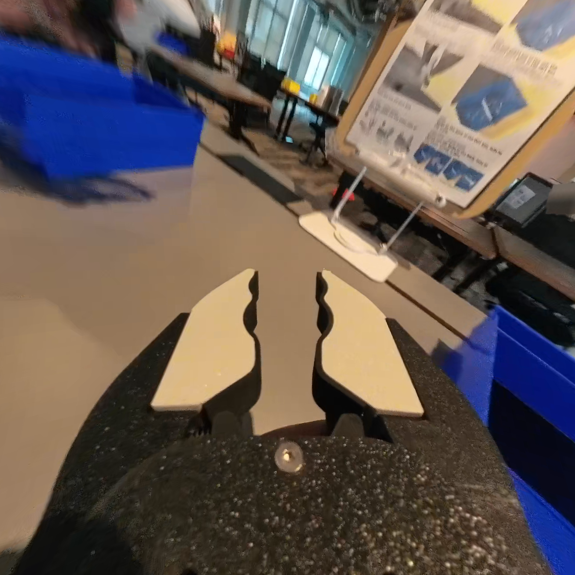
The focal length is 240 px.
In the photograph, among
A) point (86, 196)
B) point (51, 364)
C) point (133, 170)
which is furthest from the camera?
point (133, 170)

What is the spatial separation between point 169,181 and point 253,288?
441 mm

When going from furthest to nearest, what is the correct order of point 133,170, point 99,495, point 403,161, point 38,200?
point 403,161, point 133,170, point 38,200, point 99,495

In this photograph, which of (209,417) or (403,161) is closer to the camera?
(209,417)

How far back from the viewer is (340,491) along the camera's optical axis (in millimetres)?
44

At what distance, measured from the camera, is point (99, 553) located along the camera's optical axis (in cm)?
3.7

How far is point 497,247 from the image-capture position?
1.53 m

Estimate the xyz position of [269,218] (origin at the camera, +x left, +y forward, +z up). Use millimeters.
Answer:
(36, 499, 142)

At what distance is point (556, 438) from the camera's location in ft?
0.78

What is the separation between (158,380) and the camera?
0.07 m

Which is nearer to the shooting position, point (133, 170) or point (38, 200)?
point (38, 200)

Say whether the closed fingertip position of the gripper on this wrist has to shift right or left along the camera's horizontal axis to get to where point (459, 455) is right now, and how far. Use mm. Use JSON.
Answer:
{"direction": "right", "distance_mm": 38}

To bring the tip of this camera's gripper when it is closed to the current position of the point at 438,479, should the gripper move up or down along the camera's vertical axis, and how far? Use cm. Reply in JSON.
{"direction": "down", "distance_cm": 4.7}

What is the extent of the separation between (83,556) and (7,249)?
33.7cm

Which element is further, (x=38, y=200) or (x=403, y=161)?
(x=403, y=161)

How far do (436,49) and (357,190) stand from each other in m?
1.44

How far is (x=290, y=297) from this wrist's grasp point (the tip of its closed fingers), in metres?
0.21

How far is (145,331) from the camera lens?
238 mm

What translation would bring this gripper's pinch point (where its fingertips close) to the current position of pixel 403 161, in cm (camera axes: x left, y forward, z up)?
(-23.4, 34.1, 24.1)

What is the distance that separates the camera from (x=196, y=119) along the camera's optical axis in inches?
18.96

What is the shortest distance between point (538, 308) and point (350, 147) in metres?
2.03

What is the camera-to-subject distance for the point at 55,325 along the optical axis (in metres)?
0.21

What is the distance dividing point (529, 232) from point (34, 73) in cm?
268.6

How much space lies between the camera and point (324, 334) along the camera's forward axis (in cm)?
8.8

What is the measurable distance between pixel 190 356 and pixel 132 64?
548.3 cm

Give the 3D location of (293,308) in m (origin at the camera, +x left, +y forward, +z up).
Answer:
(-0.009, 0.340, -0.029)

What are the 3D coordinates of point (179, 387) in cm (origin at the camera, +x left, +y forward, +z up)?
(2.9, 6.5, -2.7)
